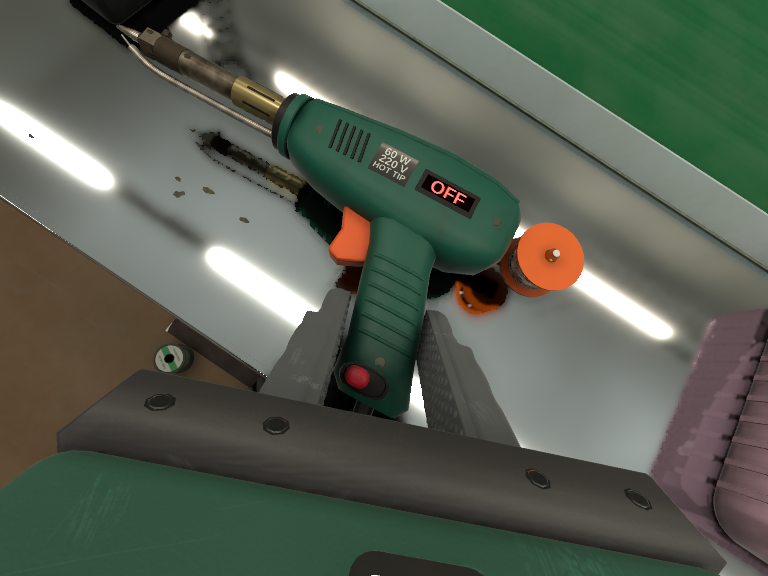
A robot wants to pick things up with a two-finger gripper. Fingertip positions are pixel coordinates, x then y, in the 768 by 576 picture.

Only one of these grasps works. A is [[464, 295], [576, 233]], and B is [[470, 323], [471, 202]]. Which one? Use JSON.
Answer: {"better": "A", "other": "slips"}

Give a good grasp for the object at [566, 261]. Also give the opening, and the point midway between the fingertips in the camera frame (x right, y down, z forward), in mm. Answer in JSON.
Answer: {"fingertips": [[501, 225], [551, 313]], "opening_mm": 58, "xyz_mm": [83, -11, 206]}

